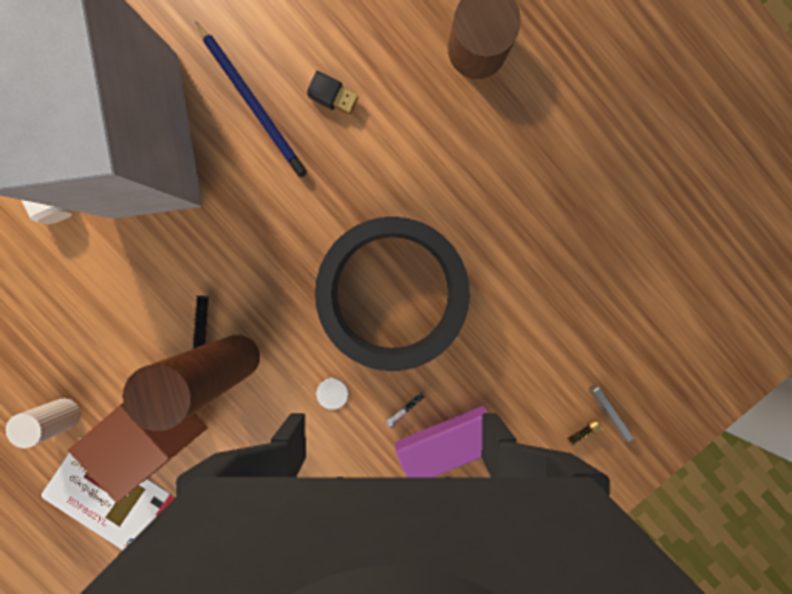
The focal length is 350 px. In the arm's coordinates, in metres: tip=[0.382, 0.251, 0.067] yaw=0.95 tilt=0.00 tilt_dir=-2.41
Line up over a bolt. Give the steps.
Bolt: at (404, 410)
Going straight down, the gripper lands at: (394, 388)
Gap right in the image: about 0.007 m
Gap up in the image: about -0.013 m
Image right, in the arm's axes = (cos(yaw), sin(yaw)) = (cos(0.95), sin(0.95)) = (0.582, 0.813)
Image up, in the arm's axes = (-sin(yaw), cos(yaw)) = (-0.813, 0.582)
Move = gap right * image right + gap up * image up = 0.007 * (0.582, 0.813) + (-0.013) * (-0.813, 0.582) = (0.015, -0.002) m
Goal = tip + move = (0.382, 0.251) + (0.015, -0.002) = (0.397, 0.249) m
Length of the move = sqrt(0.015^2 + (-0.002)^2) = 0.015 m
Lined up already (within 0.02 m)? 0.015 < 0.02, so yes
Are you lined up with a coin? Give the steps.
Coin: at (331, 393)
Going straight down, the gripper lands at: (394, 388)
Gap right in the image: about -0.043 m
Gap up in the image: about -0.003 m
Image right, in the arm's axes = (cos(yaw), sin(yaw)) = (cos(0.95), sin(0.95)) = (0.582, 0.813)
Image up, in the arm's axes = (-sin(yaw), cos(yaw)) = (-0.813, 0.582)
Move = gap right * image right + gap up * image up = -0.043 * (0.582, 0.813) + (-0.003) * (-0.813, 0.582) = (-0.023, -0.037) m
Goal = tip + move = (0.382, 0.251) + (-0.023, -0.037) = (0.359, 0.214) m
Length of the move = sqrt((-0.023)^2 + (-0.037)^2) = 0.044 m
Lined up (within 0.02 m)? 0.044 >= 0.02, so no
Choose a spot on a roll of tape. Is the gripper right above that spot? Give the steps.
Roll of tape: at (392, 355)
Going straight down, the gripper lands at: (394, 388)
Gap right in the image: about -0.001 m
Gap up in the image: about 0.029 m
Image right, in the arm's axes = (cos(yaw), sin(yaw)) = (cos(0.95), sin(0.95)) = (0.582, 0.813)
Image up, in the arm's axes = (-sin(yaw), cos(yaw)) = (-0.813, 0.582)
Move = gap right * image right + gap up * image up = -0.001 * (0.582, 0.813) + 0.029 * (-0.813, 0.582) = (-0.024, 0.016) m
Goal = tip + move = (0.382, 0.251) + (-0.024, 0.016) = (0.358, 0.267) m
Length of the move = sqrt((-0.024)^2 + 0.016^2) = 0.029 m
Lined up (within 0.02 m)? 0.029 >= 0.02, so no
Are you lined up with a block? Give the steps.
Block: at (441, 446)
Going straight down, the gripper lands at: (394, 388)
Gap right in the image: about 0.032 m
Gap up in the image: about -0.034 m
Image right, in the arm's axes = (cos(yaw), sin(yaw)) = (cos(0.95), sin(0.95)) = (0.582, 0.813)
Image up, in the arm's axes = (-sin(yaw), cos(yaw)) = (-0.813, 0.582)
Move = gap right * image right + gap up * image up = 0.032 * (0.582, 0.813) + (-0.034) * (-0.813, 0.582) = (0.046, 0.006) m
Goal = tip + move = (0.382, 0.251) + (0.046, 0.006) = (0.428, 0.257) m
Length of the move = sqrt(0.046^2 + 0.006^2) = 0.046 m
Lined up (within 0.02 m)? 0.046 >= 0.02, so no
